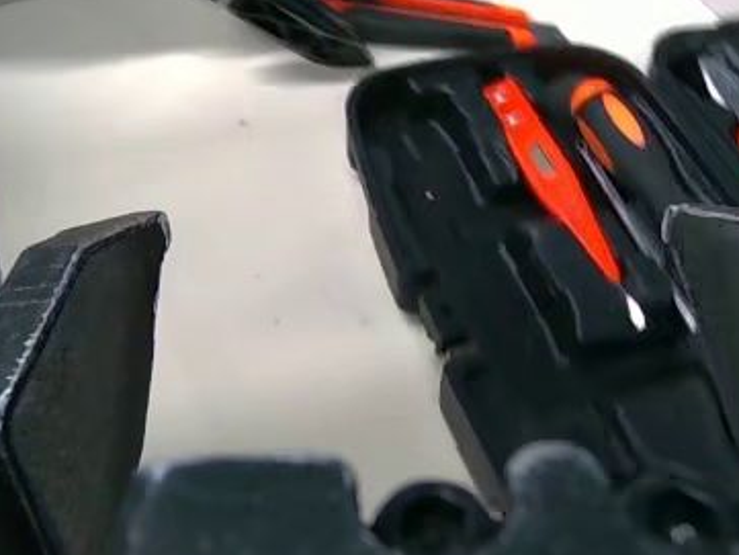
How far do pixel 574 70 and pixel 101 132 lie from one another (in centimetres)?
21.3

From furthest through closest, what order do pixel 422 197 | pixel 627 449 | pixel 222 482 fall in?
pixel 422 197 → pixel 627 449 → pixel 222 482

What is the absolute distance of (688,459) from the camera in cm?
25.5

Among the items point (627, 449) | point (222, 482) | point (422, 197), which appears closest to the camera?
point (222, 482)

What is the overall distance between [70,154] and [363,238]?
12.8 cm

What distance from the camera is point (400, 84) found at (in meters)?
0.343

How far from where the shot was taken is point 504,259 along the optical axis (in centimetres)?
30.1

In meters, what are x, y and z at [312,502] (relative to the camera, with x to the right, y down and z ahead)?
(-0.003, 0.014, 0.050)

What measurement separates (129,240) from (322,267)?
0.225 metres

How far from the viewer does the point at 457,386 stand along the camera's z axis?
26.0 centimetres

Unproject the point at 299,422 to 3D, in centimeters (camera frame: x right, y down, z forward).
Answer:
(-2.3, 4.8, 27.2)

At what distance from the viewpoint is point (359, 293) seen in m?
0.307

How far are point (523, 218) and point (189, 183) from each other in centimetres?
13.6

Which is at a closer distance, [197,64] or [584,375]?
[584,375]

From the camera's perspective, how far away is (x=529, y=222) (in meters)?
0.311

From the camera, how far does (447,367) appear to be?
0.867 feet

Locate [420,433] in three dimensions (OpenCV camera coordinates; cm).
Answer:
(1.7, 5.2, 27.5)

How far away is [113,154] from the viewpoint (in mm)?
337

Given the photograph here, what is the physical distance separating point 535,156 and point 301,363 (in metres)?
0.126

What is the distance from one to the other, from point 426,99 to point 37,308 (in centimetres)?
29.5

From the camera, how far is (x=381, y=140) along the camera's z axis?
33.5cm

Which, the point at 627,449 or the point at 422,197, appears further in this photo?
the point at 422,197

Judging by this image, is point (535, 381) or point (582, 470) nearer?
point (582, 470)
